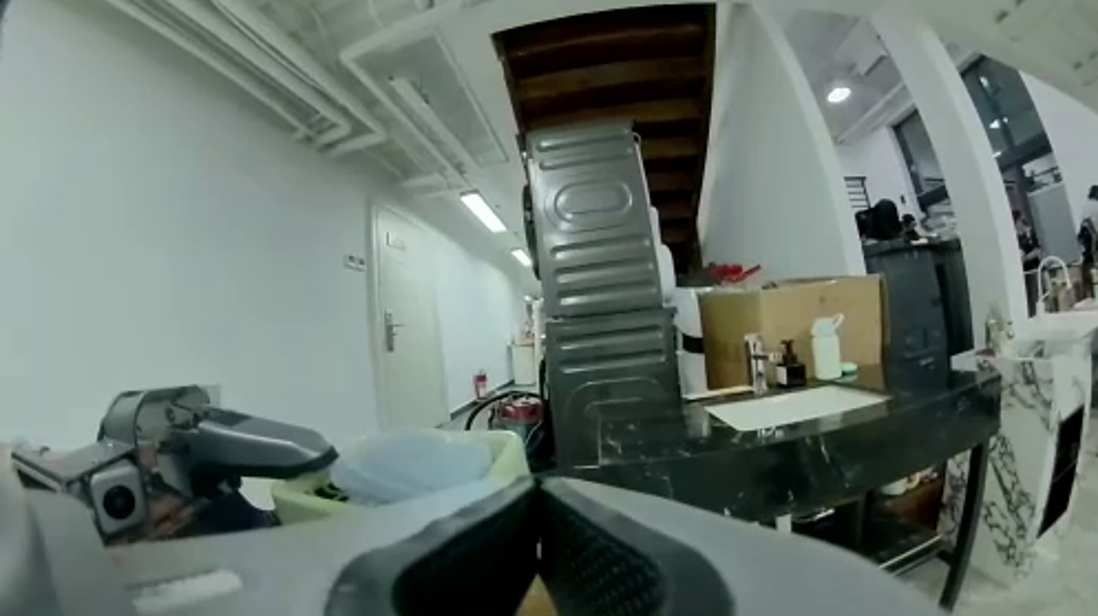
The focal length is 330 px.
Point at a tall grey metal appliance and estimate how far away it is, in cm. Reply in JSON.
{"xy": [610, 356], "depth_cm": 130.1}
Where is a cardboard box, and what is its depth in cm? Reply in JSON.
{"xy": [778, 312], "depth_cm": 94.3}
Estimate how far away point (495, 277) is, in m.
4.480
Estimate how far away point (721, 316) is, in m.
1.226
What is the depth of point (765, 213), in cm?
167.5
